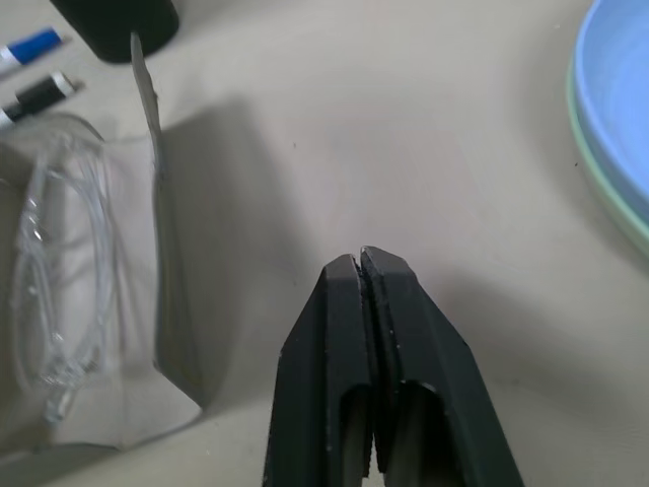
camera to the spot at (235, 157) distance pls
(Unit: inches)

7.5 in.

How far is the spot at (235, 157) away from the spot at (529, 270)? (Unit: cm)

13.4 cm.

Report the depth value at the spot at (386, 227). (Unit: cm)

15.1 cm.

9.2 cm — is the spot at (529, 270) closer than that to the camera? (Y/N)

N.

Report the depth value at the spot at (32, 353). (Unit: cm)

15.0 cm.

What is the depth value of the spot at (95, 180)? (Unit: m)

0.181 m.

